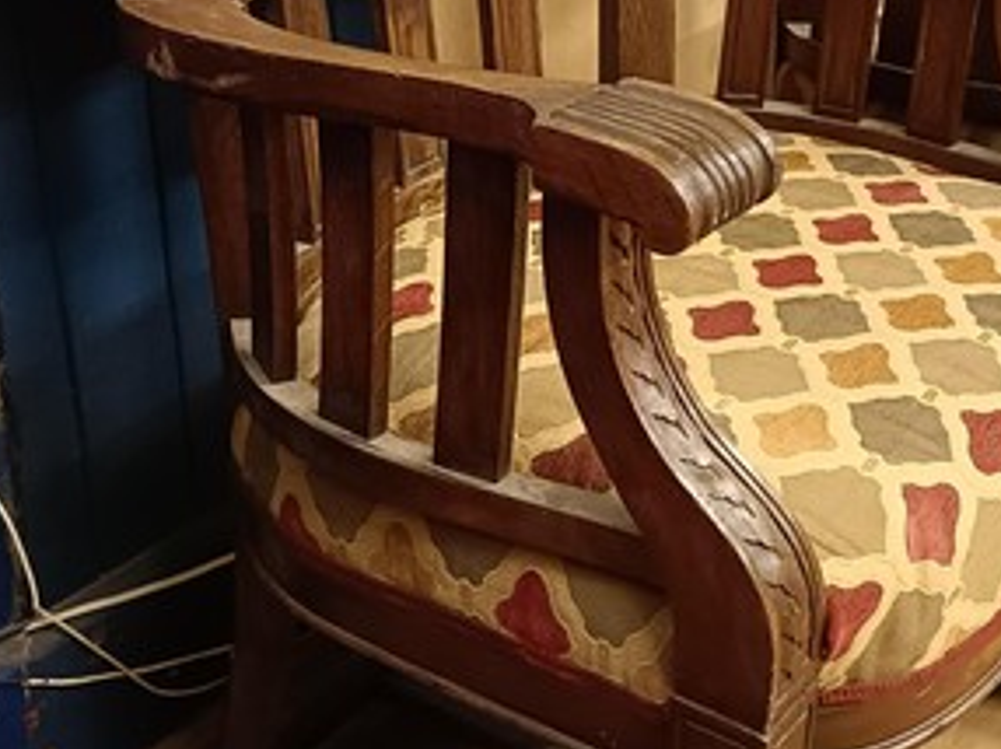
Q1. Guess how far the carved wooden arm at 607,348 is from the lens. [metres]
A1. 1.394 m

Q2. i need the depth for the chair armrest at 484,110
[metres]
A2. 1.372 m

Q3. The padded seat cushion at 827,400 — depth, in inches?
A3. 59.9 in

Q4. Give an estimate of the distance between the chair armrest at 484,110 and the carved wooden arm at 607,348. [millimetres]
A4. 137 mm

